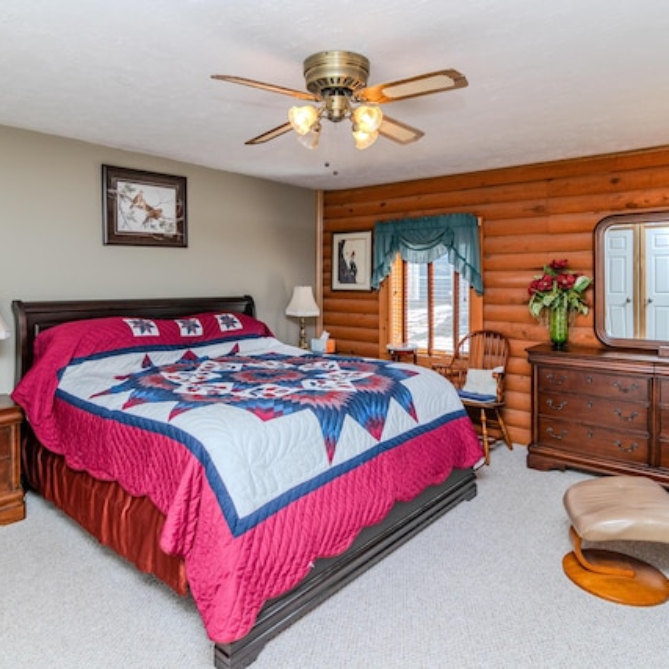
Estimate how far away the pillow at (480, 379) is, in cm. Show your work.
Edges: (461, 388), (498, 388)
True size ≈ 30.7 cm
Size in the image = 498 − 461 = 37 px
Focal length ≈ 540 px
Depth = focal length × true size ÷ size in the image = 540 × 30.7 ÷ 37 = 448.1 cm
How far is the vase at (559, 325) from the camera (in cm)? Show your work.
Edges: (558, 305), (558, 350)
True size ≈ 35.5 cm
Size in the image = 350 − 305 = 45 px
Depth = focal length × true size ÷ size in the image = 540 × 35.5 ÷ 45 = 426.0 cm
